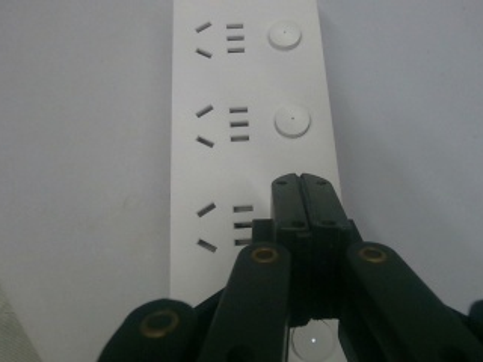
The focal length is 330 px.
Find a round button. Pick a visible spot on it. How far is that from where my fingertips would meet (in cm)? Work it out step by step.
Where the fingertips would meet: pixel (289, 206), depth ≈ 11.2 cm
Round button: pixel (284, 33), depth ≈ 14.4 cm
Ahead = object depth - fingertip depth = 14.4 - 11.2 = 3.2 cm
Right of the fingertips ≈ 0.1 cm
Down from the fingertips ≈ -7.3 cm
Distance = √(ahead² + right² + down²) = √(3.2² + 0.1² + (-7.3)²) = 8.0 cm
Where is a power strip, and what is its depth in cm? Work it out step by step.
Location: (254, 125)
Edges: (172, 152), (334, 152)
Size in pixels = 334 - 172 = 162 px
Physical size ≈ 6.5 cm
Distance = focal length × physical size / size in pixels = 330 × 6.5 / 162 = 13.2 cm
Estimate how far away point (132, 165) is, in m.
0.162
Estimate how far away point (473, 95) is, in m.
0.173
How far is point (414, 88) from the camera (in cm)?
17.4
